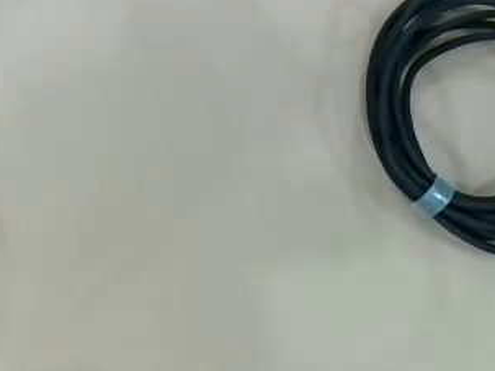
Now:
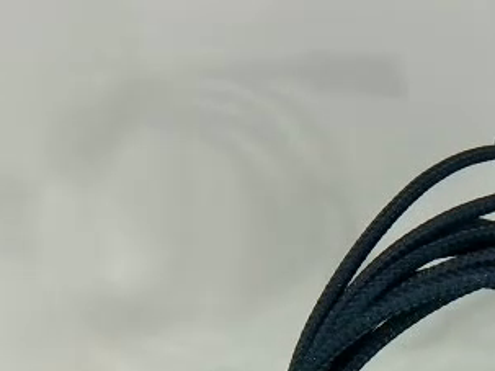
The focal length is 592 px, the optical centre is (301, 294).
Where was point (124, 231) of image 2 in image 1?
[266, 252]
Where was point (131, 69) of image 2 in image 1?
[218, 100]
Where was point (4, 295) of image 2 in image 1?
[157, 368]
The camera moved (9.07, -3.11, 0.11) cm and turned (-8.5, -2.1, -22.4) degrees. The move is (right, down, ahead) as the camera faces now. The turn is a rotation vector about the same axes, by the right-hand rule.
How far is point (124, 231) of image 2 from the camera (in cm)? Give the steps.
Same point in image 1: (266, 252)
Lens distortion: too large to triangulate
Depth ≈ 26.2 cm
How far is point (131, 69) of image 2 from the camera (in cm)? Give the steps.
Same point in image 1: (218, 100)
Lens distortion: too large to triangulate
Depth ≈ 24.3 cm
